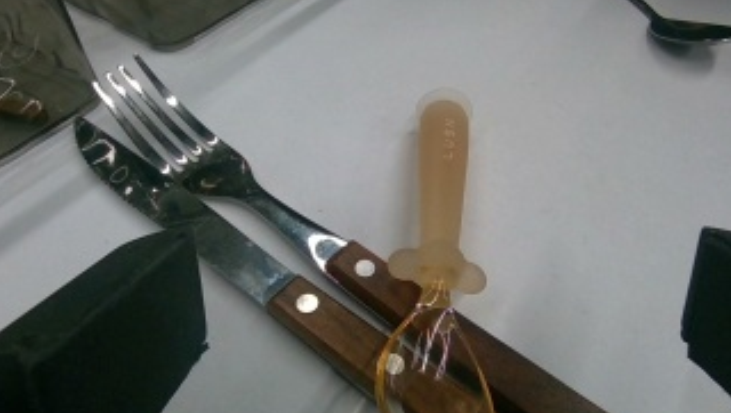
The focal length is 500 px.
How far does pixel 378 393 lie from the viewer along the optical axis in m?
0.118

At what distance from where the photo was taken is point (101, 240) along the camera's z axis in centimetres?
15.7

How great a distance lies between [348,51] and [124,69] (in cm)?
9.1

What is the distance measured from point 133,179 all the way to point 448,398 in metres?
0.120

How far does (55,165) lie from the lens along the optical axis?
17.5 cm

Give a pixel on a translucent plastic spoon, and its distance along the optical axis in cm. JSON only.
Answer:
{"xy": [444, 185], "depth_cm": 15.2}

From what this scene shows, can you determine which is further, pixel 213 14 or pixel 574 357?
pixel 213 14

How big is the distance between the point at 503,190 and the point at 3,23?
0.546 feet

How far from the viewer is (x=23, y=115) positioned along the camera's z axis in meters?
0.172

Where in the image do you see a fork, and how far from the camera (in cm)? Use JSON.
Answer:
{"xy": [188, 147], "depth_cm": 17.7}

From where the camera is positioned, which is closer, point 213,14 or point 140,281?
point 140,281

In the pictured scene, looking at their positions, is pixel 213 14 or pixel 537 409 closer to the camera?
pixel 537 409

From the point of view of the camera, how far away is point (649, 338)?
14.1 cm

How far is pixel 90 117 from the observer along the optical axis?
19.0 cm

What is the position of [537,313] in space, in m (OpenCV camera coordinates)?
(0.052, 0.032, 0.145)

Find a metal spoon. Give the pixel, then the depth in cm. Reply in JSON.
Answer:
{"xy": [688, 30], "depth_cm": 22.8}

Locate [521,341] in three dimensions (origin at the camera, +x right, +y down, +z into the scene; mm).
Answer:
(45, 39, 140)

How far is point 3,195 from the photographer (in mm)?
166

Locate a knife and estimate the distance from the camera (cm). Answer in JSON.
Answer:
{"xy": [163, 204], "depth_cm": 16.0}

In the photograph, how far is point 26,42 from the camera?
16.3 centimetres
